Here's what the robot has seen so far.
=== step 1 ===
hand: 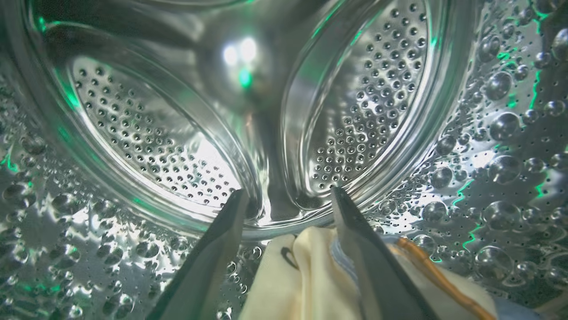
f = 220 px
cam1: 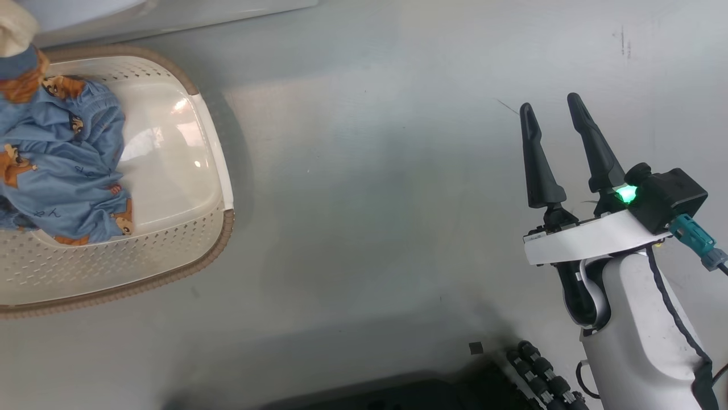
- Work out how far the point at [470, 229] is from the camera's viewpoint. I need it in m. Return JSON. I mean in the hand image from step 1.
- {"answer_m": 0.201}
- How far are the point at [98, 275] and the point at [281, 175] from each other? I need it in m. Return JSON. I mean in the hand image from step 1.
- {"answer_m": 0.240}
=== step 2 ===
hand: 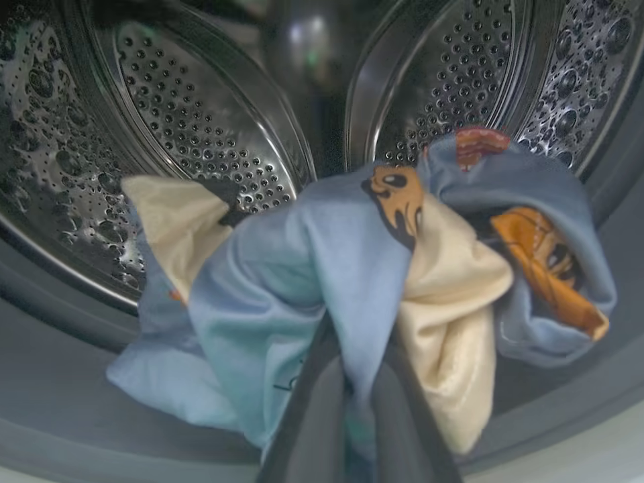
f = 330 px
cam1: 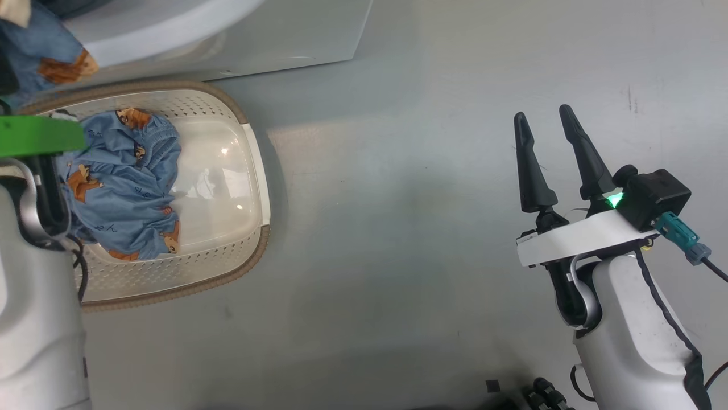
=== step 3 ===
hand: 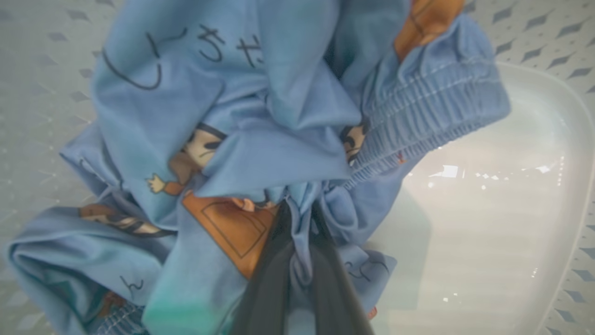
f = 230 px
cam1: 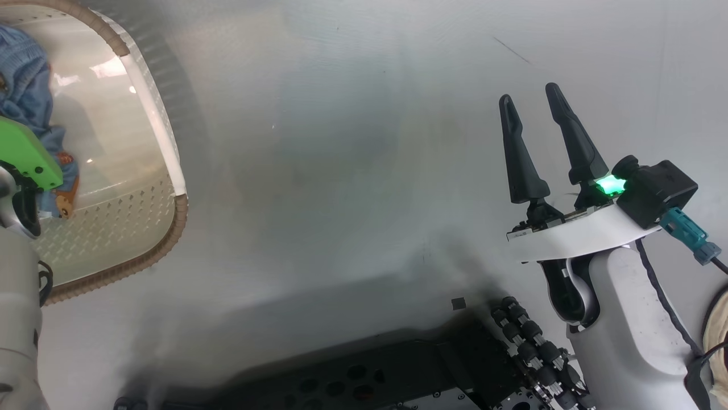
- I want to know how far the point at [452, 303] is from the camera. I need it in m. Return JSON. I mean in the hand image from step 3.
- {"answer_m": 0.162}
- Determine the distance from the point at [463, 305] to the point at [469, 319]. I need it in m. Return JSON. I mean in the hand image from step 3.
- {"answer_m": 0.018}
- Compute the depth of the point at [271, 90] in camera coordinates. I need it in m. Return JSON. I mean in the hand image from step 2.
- {"answer_m": 0.405}
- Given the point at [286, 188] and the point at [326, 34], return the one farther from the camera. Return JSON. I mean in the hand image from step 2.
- {"answer": "point at [286, 188]"}
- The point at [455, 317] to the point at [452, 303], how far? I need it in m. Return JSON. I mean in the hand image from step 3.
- {"answer_m": 0.018}
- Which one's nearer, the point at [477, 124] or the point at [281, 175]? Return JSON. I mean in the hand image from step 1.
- {"answer": "point at [477, 124]"}
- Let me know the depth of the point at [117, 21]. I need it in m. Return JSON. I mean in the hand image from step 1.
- {"answer_m": 0.232}
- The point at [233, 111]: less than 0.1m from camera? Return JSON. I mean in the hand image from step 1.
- {"answer": false}
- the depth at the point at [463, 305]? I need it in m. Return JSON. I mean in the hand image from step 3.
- {"answer_m": 0.163}
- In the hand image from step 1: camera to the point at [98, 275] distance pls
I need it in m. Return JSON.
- {"answer_m": 0.230}
